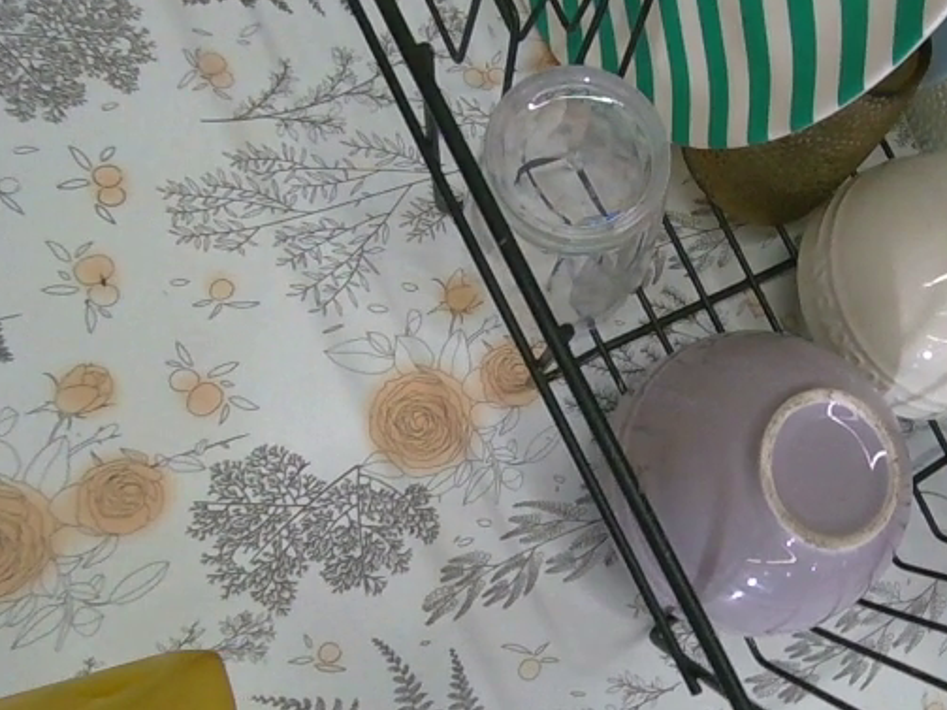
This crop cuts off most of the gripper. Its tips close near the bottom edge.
To grab the striped plate at [754, 49], do I steer left or right?
Right.
Determine the left-right offset of the lilac bowl at [761, 445] from the fingertips. (Unit: m) No need to be exact.
0.05 m right.
Report the depth value at the striped plate at [754, 49]. (Unit: m) No need to be exact.
0.25 m.
